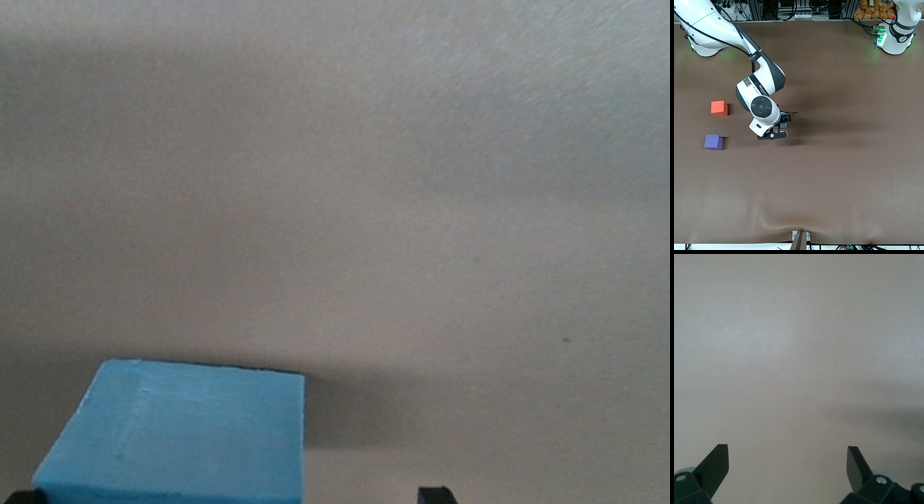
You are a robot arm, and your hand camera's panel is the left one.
closer: the blue block seen at (180,499) or the surface at (10,263): The blue block seen at (180,499)
camera-to-surface at (83,16) distance: 16.3cm
the blue block seen at (180,499) distance from the surface at (264,89): 10.8cm
the surface at (264,89) distance from lens: 17.2cm
the surface at (373,277) depth: 19.2cm
camera range to the surface at (651,70): 17.9cm
distance camera to the surface at (182,128): 17.4cm
